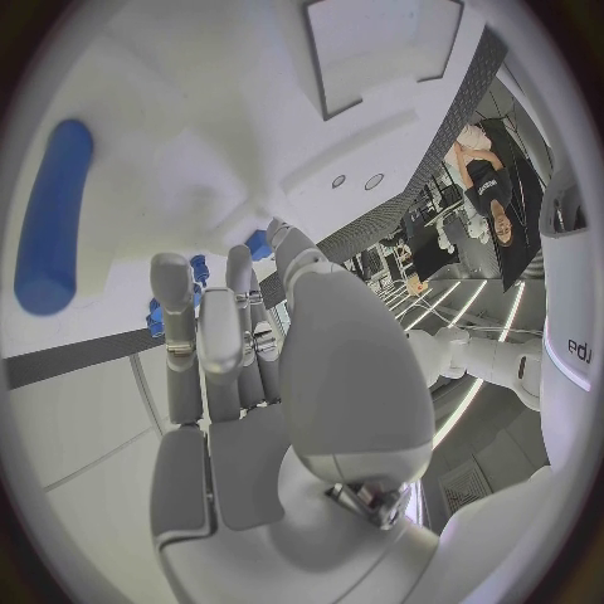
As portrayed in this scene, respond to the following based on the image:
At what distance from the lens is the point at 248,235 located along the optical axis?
0.468 feet

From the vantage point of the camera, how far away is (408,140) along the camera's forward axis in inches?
3.94

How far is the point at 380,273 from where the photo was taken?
8.618ft

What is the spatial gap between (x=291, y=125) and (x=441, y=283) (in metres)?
4.55

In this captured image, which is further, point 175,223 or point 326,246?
point 326,246

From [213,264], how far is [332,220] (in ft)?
0.47

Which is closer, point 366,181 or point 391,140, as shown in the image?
point 391,140

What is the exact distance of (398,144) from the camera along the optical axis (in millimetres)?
101

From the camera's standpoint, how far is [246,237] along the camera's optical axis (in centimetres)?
14.2

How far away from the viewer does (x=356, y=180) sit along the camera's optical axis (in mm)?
129

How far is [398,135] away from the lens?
9.1cm

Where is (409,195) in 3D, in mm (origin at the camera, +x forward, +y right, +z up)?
(261, 219, 167)

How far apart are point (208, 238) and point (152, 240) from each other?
0.04 meters

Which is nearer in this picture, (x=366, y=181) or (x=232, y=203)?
(x=232, y=203)

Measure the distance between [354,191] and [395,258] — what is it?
408.9 cm

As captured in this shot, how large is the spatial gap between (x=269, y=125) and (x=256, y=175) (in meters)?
0.03

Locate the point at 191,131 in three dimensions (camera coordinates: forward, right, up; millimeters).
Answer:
(48, -43, 57)

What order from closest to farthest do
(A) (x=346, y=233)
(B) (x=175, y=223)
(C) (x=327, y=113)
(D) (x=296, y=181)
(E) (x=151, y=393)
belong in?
(C) (x=327, y=113) → (B) (x=175, y=223) → (D) (x=296, y=181) → (A) (x=346, y=233) → (E) (x=151, y=393)

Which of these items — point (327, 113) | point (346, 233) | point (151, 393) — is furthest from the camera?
point (151, 393)

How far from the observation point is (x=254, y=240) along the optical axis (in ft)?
0.46

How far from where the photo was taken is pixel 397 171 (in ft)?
0.47

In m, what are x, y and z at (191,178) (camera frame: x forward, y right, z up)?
(0.068, -0.053, 0.051)
